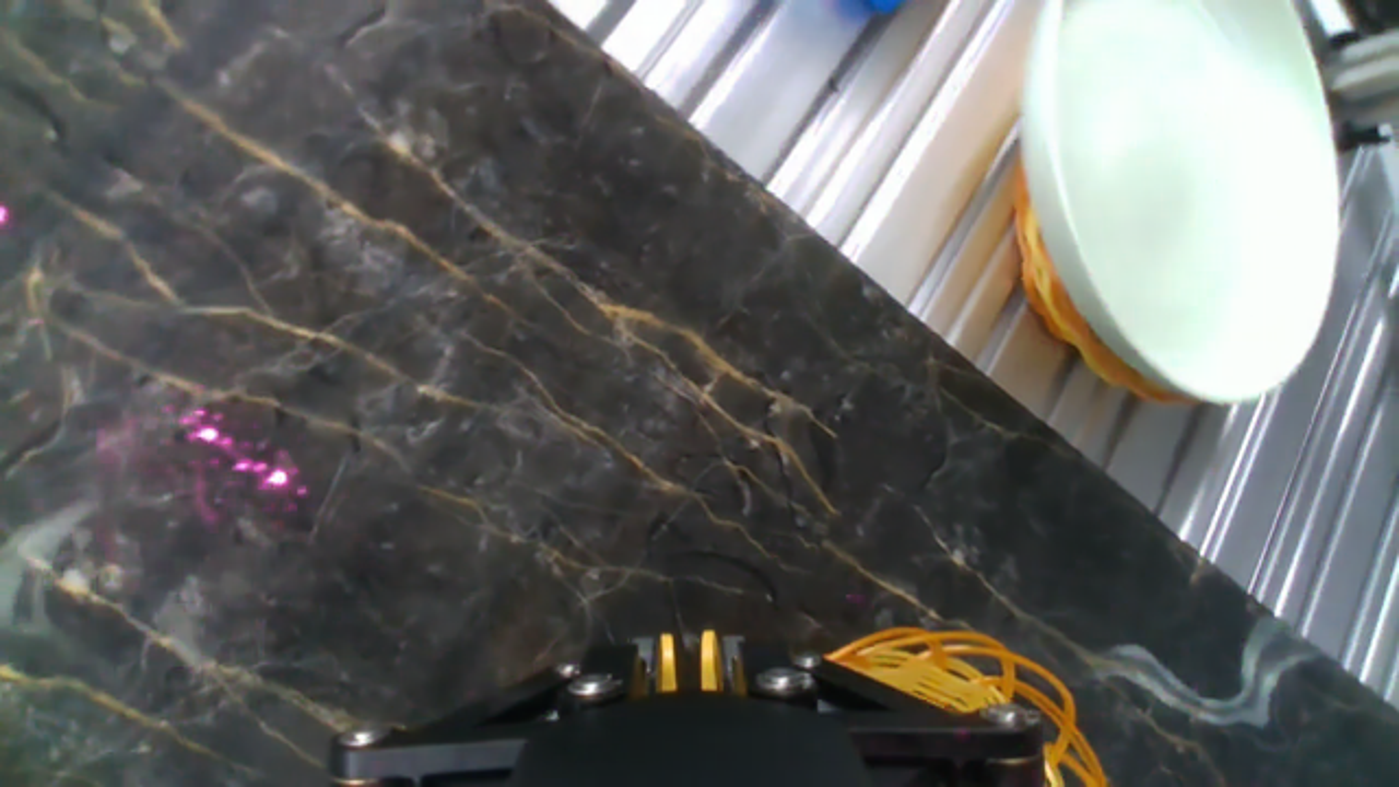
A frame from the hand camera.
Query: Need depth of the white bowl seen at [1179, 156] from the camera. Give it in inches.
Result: Approximately 16.3 inches.
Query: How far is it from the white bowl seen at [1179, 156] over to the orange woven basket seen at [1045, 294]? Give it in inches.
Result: Around 3.6 inches, point to point.
